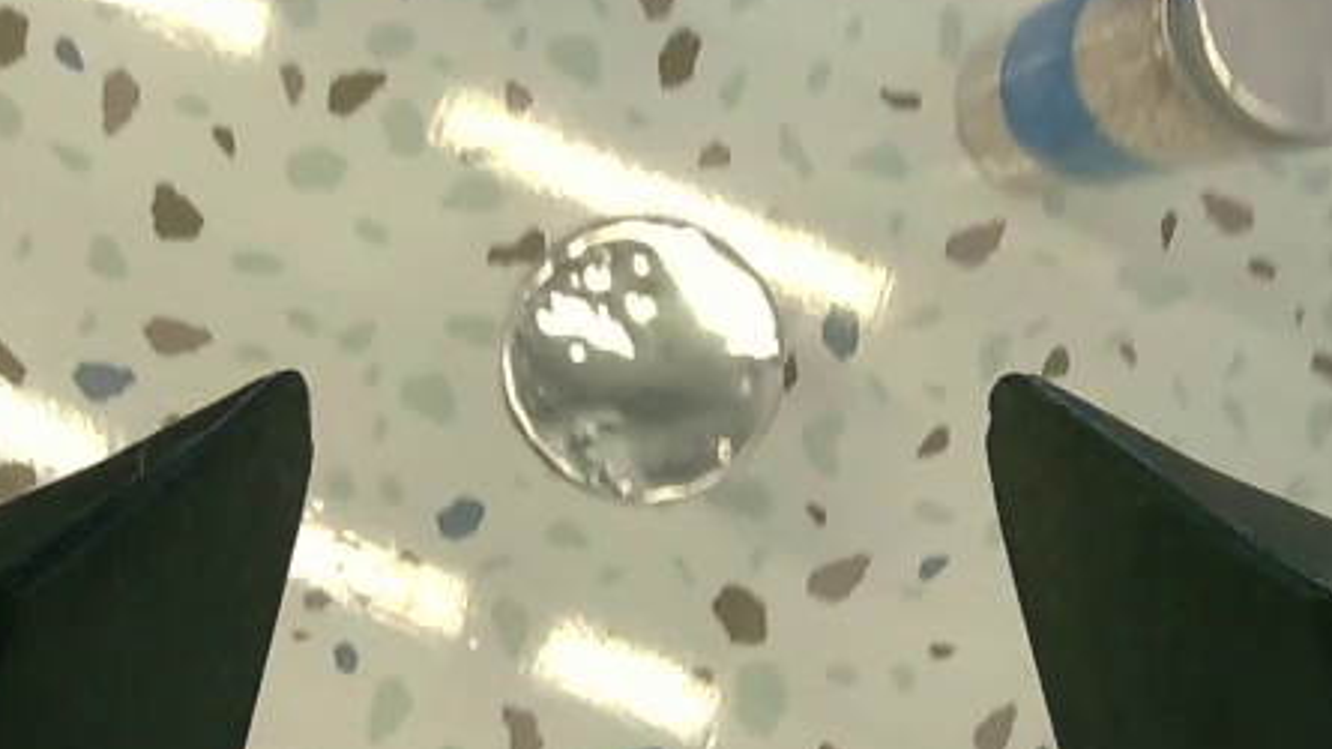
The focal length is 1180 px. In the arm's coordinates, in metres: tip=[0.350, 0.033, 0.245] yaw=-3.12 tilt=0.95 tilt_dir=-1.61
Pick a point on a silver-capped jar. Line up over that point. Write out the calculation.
Silver-capped jar: pixel (642, 361)
Where the gripper would land: (616, 382)
Error right in the image: about 0.005 m
Error up in the image: about 0.005 m
Image right, in the arm's axes = (cos(yaw), sin(yaw)) = (cos(-3.12), sin(-3.12)) = (-1.000, -0.022)
Image up, in the arm's axes = (-sin(yaw), cos(yaw)) = (0.022, -1.000)
Move = error right * image right + error up * image up = 0.005 * (-1.000, -0.022) + 0.005 * (0.022, -1.000) = (-0.005, -0.005) m
New position = tip + move = (0.350, 0.033) + (-0.005, -0.005) = (0.345, 0.028) m
Length of the move = sqrt((-0.005)^2 + (-0.005)^2) = 0.007 m
Lined up to begin with (within 0.02 m)? 0.007 < 0.02, so yes
